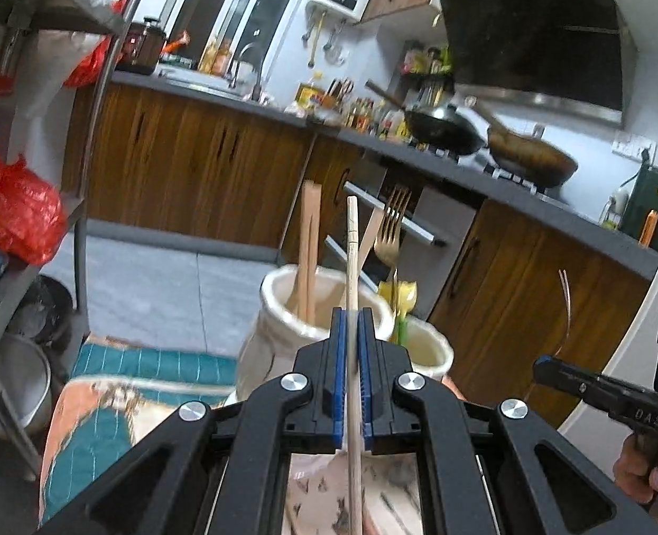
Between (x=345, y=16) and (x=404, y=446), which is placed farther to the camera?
(x=345, y=16)

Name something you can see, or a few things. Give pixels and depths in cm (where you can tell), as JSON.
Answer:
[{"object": "wooden chopstick", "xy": [353, 259]}, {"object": "gold fork", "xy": [392, 232], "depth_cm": 28.0}, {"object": "smaller white holder", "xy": [429, 348], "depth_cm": 27.2}, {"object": "white ceramic holder", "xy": [274, 317], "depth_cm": 17.2}]

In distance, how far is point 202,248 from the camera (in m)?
1.57

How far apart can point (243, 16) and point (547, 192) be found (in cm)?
202.0

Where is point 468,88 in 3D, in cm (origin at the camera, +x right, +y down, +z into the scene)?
(66.2, -84.9, 128.1)

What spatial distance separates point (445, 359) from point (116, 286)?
127.2 cm

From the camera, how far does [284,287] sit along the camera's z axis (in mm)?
215

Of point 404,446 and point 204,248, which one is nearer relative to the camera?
point 404,446

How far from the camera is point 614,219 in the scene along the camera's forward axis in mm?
632

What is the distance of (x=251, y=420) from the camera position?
70 millimetres

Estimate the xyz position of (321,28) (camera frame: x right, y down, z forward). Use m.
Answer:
(-0.071, -1.513, 1.671)

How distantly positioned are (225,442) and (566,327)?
1.959ft

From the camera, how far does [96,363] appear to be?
0.23m

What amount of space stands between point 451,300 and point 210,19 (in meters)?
2.10

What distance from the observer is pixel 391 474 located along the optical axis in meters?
0.25

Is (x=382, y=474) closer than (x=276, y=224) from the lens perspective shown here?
Yes

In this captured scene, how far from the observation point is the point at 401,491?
236mm

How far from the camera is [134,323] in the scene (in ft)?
3.24
